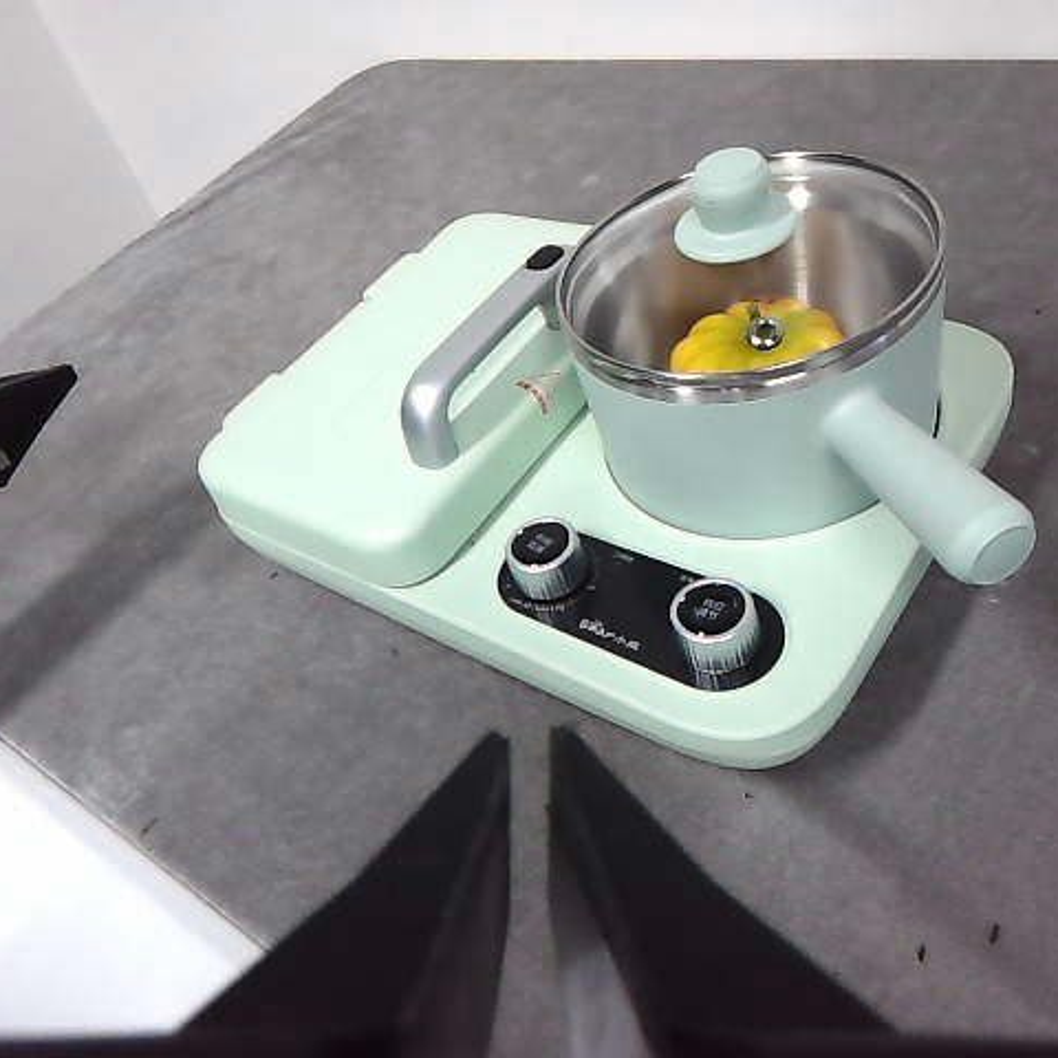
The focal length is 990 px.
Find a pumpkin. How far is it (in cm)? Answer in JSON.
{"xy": [754, 336], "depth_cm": 41.4}
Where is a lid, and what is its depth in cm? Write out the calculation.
Location: (739, 210)
Endpoints: (563, 275), (942, 275)
Span in pixels = 942 − 563 = 379 px
True span ≈ 15.6 cm
Distance from the camera = focal length × true span / span in pixels = 990 × 15.6 / 379 = 40.7 cm
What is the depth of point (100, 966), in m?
0.435
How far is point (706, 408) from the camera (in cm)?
38.2
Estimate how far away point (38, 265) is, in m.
1.501
